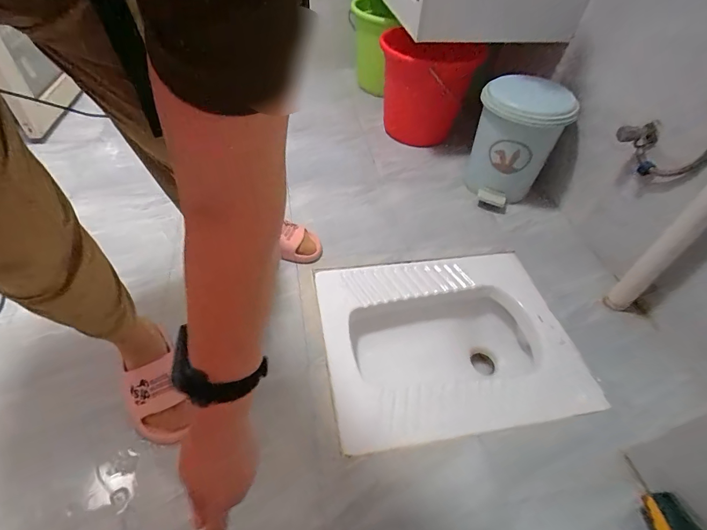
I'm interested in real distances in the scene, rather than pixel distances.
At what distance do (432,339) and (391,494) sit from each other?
12.64 inches

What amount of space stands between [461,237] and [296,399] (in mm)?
724

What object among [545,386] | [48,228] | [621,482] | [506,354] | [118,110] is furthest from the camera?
[506,354]

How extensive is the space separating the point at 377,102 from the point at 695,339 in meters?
1.174

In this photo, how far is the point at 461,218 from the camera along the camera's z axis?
1191 mm

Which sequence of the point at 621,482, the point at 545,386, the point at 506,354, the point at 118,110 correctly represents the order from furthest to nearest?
1. the point at 506,354
2. the point at 545,386
3. the point at 621,482
4. the point at 118,110

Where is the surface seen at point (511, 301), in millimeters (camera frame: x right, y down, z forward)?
(397, 91, 942)

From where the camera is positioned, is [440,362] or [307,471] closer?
[307,471]

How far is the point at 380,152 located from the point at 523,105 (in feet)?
1.607

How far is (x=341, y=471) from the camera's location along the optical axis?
25.62 inches

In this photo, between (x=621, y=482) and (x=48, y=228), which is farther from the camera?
(x=621, y=482)

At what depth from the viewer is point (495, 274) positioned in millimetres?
1009

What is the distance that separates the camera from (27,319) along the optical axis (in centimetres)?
77.2

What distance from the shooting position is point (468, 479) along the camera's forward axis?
651 mm

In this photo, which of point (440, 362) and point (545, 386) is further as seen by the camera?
point (545, 386)

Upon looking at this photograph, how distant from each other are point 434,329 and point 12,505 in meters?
0.789

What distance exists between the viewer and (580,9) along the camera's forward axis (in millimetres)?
923

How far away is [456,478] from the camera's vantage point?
654mm

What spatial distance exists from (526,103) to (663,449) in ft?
2.850

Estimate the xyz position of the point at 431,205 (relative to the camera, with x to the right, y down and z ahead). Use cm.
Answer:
(27.1, -20.8, 130.6)

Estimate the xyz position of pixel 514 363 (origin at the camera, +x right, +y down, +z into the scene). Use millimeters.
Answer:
(408, 251, 952)

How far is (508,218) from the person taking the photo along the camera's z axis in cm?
137.5

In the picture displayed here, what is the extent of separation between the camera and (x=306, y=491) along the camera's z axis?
0.644 meters
